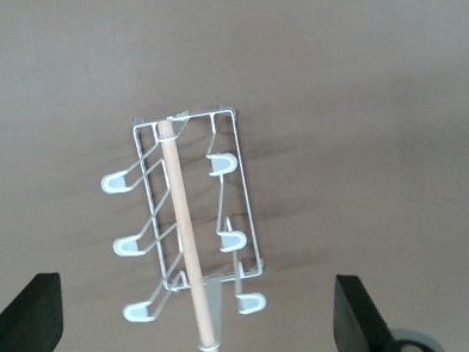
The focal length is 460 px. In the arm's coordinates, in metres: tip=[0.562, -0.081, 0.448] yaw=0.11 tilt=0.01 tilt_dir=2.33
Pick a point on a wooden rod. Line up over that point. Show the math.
Wooden rod: at (208, 343)
Spot straight below the gripper: (219, 169)
Error right in the image: about -0.016 m
Error up in the image: about -0.170 m
Image right, in the arm's axes = (cos(yaw), sin(yaw)) = (cos(0.11), sin(0.11)) = (0.994, 0.110)
Image up, in the arm's axes = (-sin(yaw), cos(yaw)) = (-0.110, 0.994)
Move = error right * image right + error up * image up = -0.016 * (0.994, 0.110) + (-0.170) * (-0.110, 0.994) = (0.003, -0.171) m
New position = tip + move = (0.562, -0.081) + (0.003, -0.171) = (0.565, -0.252) m
Distance to move = sqrt(0.003^2 + (-0.171)^2) = 0.171 m
Already lined up (within 0.02 m)? 0.171 >= 0.02, so no
